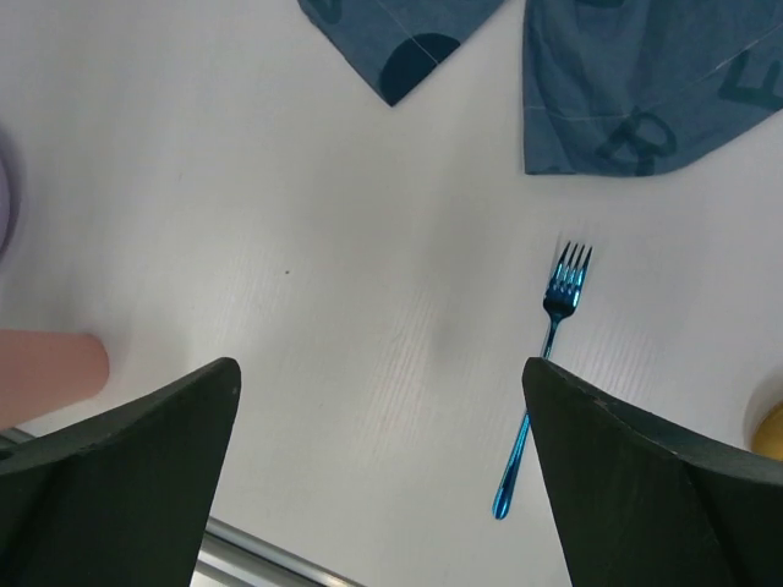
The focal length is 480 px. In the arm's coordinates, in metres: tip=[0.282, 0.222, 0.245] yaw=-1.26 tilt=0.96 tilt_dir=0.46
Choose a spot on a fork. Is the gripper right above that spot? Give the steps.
Fork: at (563, 295)
Going straight down, the gripper lands at: (442, 344)
Error right in the picture ≈ 0.090 m
Error up in the picture ≈ 0.037 m
Picture right, in the arm's axes = (cos(yaw), sin(yaw)) = (cos(-1.26), sin(-1.26)) = (0.306, -0.952)
Picture up, in the arm's axes = (-sin(yaw), cos(yaw)) = (0.952, 0.306)
Move = error right · picture right + error up · picture up = 0.090 · (0.306, -0.952) + 0.037 · (0.952, 0.306) = (0.063, -0.074) m
Goal = tip + move = (0.282, 0.222) + (0.063, -0.074) = (0.345, 0.148) m
Distance to move = √(0.063² + (-0.074)²) = 0.097 m
Lined up (within 0.02 m)? 0.097 ≥ 0.02, so no
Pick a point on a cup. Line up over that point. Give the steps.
Cup: at (49, 373)
Going straight down, the gripper lands at: (442, 344)
Error right in the picture ≈ -0.297 m
Error up in the picture ≈ -0.026 m
Picture right, in the arm's axes = (cos(yaw), sin(yaw)) = (cos(-1.26), sin(-1.26)) = (0.306, -0.952)
Picture up, in the arm's axes = (-sin(yaw), cos(yaw)) = (0.952, 0.306)
Move = error right · picture right + error up · picture up = -0.297 · (0.306, -0.952) + (-0.026) · (0.952, 0.306) = (-0.116, 0.275) m
Goal = tip + move = (0.282, 0.222) + (-0.116, 0.275) = (0.166, 0.497) m
Distance to move = √((-0.116)² + 0.275²) = 0.298 m
Lined up to begin with (within 0.02 m)? 0.298 ≥ 0.02, so no
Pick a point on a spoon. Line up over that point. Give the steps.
Spoon: at (768, 428)
Going straight down, the gripper lands at: (442, 344)
Error right in the picture ≈ 0.217 m
Error up in the picture ≈ -0.052 m
Picture right, in the arm's axes = (cos(yaw), sin(yaw)) = (cos(-1.26), sin(-1.26)) = (0.306, -0.952)
Picture up, in the arm's axes = (-sin(yaw), cos(yaw)) = (0.952, 0.306)
Move = error right · picture right + error up · picture up = 0.217 · (0.306, -0.952) + (-0.052) · (0.952, 0.306) = (0.017, -0.222) m
Goal = tip + move = (0.282, 0.222) + (0.017, -0.222) = (0.299, 0.000) m
Distance to move = √(0.017² + (-0.222)²) = 0.223 m
Lined up to begin with (within 0.02 m)? 0.223 ≥ 0.02, so no
